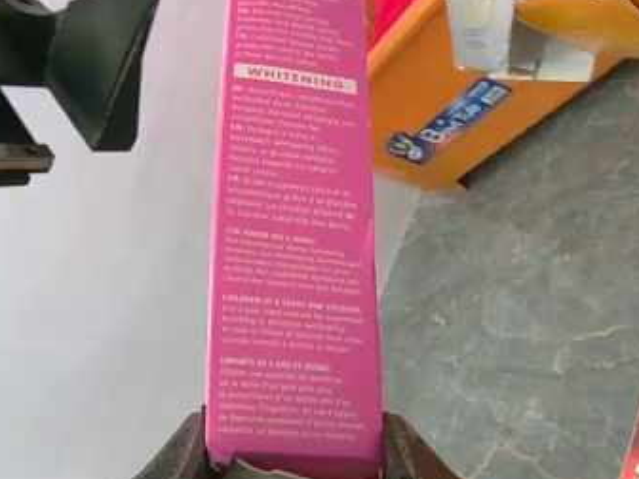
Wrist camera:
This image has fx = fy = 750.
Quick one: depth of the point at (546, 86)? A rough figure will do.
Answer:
Depth: 54 centimetres.
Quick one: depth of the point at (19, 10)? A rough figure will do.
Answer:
Depth: 35 centimetres.
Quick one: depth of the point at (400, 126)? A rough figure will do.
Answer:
Depth: 59 centimetres.
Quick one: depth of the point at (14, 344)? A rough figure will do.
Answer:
Depth: 76 centimetres.
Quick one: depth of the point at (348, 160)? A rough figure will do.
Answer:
Depth: 16 centimetres.
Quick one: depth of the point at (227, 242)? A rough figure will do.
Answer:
Depth: 14 centimetres.
